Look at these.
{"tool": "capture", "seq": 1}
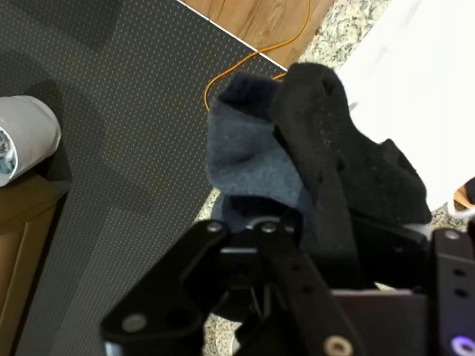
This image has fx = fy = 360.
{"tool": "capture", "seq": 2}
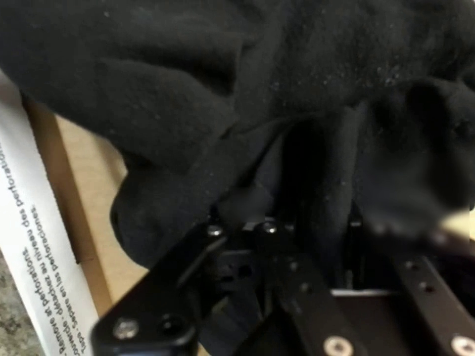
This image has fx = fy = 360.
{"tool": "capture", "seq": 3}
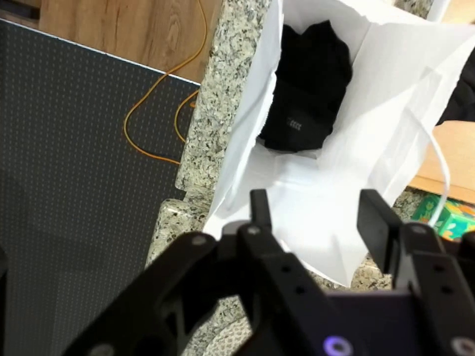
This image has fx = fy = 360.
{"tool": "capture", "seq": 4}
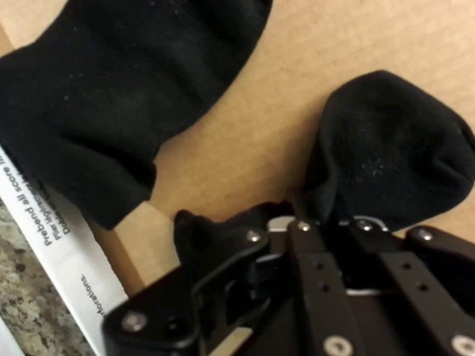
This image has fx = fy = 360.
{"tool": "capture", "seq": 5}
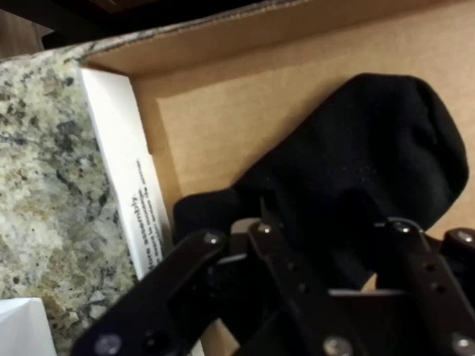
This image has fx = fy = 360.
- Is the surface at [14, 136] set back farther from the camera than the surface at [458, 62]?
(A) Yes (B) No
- (A)
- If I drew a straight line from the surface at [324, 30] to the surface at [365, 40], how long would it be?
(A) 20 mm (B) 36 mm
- (A)
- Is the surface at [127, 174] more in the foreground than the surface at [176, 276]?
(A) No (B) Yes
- (A)
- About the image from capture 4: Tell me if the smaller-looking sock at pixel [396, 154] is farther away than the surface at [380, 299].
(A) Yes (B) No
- (A)
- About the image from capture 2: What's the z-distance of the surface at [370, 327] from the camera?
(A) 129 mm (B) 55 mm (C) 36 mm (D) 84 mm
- (D)
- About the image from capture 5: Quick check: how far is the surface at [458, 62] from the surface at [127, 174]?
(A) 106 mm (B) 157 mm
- (B)
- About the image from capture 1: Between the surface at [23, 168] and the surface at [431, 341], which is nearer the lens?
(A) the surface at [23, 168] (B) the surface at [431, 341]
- (B)
